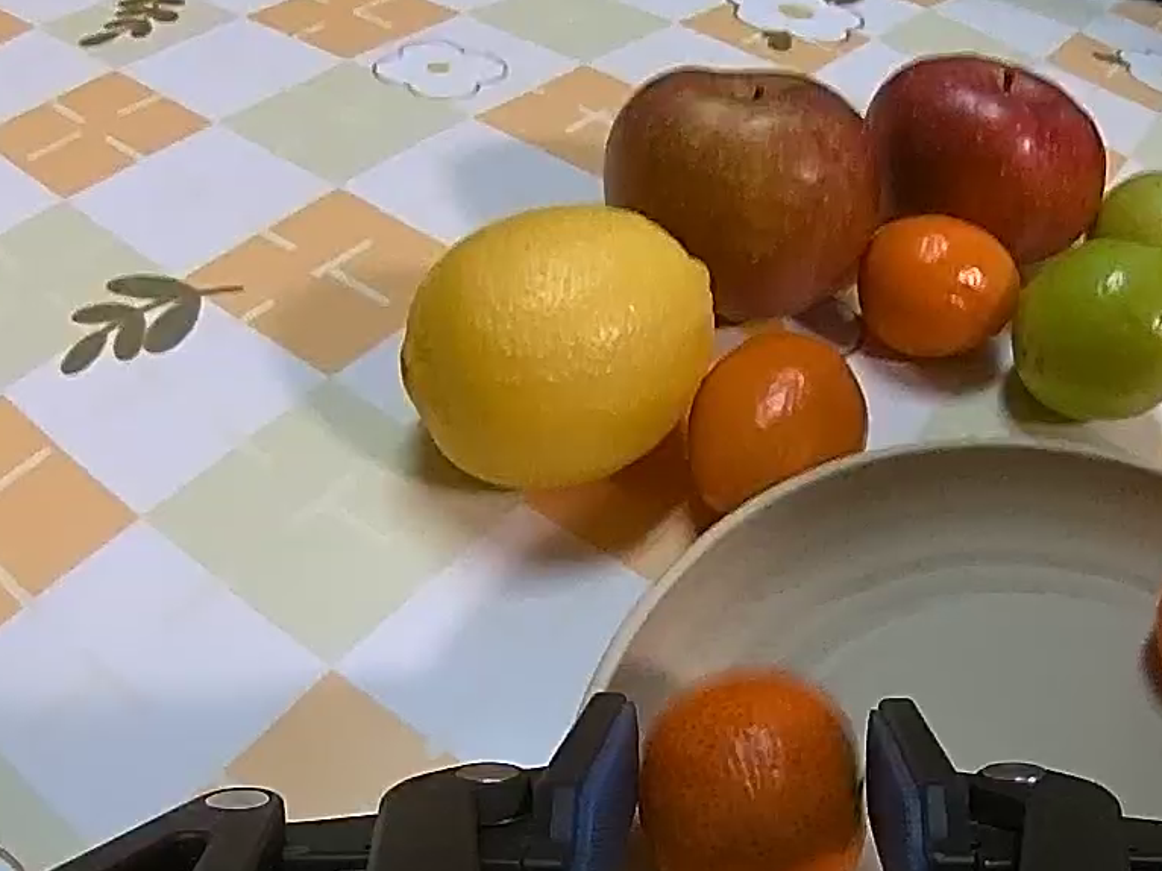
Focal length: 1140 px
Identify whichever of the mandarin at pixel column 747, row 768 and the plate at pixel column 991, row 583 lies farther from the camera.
I'd go with the plate.
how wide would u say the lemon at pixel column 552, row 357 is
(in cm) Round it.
6 centimetres wide.
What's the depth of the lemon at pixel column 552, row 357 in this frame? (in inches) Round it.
Somewhere near 8 inches.
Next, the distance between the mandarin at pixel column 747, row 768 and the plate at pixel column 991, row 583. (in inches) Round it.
4 inches or so.
